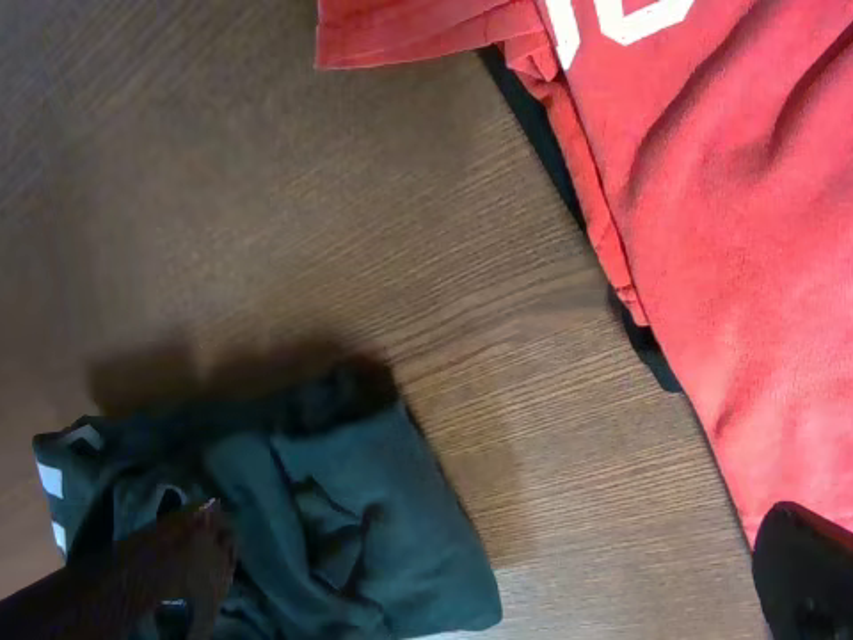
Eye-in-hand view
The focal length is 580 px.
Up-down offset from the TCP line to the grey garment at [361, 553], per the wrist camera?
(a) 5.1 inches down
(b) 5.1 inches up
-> (a) 5.1 inches down
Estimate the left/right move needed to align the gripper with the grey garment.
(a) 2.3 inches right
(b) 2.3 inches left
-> (b) 2.3 inches left
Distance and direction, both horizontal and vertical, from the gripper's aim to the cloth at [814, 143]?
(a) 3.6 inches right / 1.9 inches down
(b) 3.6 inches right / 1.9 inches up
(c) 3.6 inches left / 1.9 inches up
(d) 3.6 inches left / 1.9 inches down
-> (b) 3.6 inches right / 1.9 inches up
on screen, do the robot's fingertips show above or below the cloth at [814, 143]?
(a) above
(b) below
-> (b) below
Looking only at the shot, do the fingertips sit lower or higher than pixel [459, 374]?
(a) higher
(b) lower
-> (b) lower
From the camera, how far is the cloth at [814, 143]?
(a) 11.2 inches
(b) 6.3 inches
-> (b) 6.3 inches
